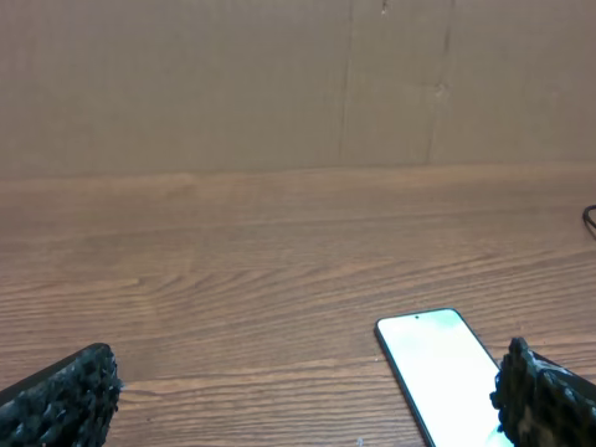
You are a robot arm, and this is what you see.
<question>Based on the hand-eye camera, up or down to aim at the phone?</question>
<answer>In the camera picture, the jaws need to travel toward the phone by going down.</answer>
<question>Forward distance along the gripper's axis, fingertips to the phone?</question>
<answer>The remaining forward travel before the fingers are even with the phone is 14.7 centimeters.</answer>
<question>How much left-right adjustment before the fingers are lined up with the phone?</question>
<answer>Centering the tool tip on the phone calls for a sideways translation of 9.5 centimeters right.</answer>
